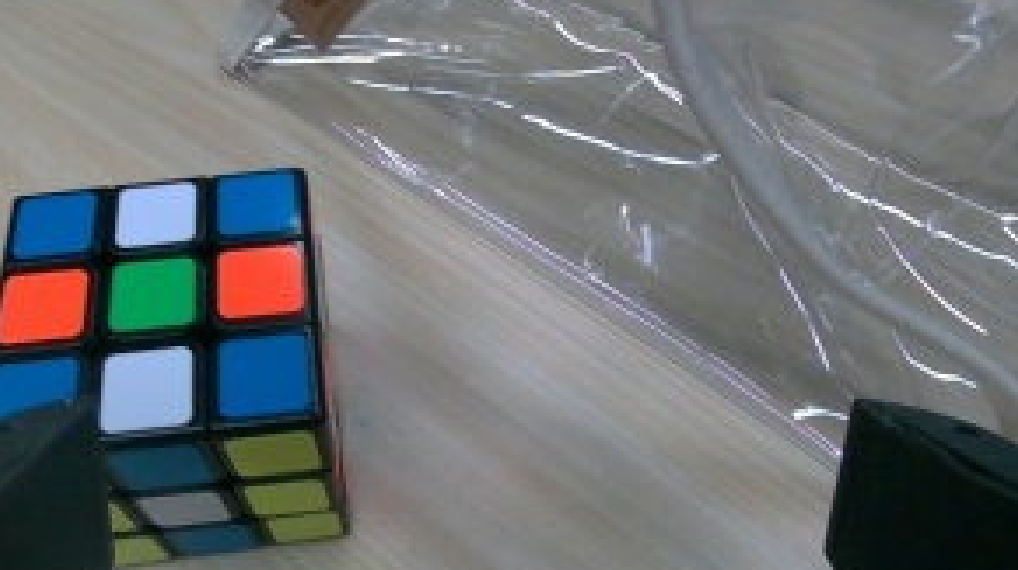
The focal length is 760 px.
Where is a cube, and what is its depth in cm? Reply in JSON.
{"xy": [159, 361], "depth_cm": 12.4}
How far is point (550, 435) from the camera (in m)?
0.18
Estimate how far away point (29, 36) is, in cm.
26.0
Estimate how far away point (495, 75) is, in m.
0.25
